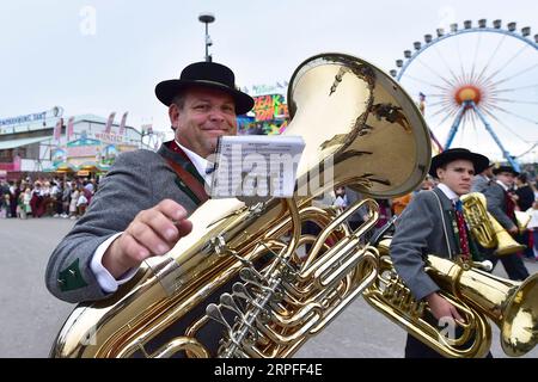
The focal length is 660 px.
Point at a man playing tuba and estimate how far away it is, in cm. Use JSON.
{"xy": [435, 236], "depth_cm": 317.3}
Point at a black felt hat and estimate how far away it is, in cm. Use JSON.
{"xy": [205, 80], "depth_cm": 225.8}
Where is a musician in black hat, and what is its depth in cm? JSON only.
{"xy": [148, 189], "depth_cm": 211.7}
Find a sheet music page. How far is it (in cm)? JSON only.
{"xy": [256, 166], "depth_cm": 161.6}
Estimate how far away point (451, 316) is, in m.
2.790
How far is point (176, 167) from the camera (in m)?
2.197
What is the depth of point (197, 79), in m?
2.275
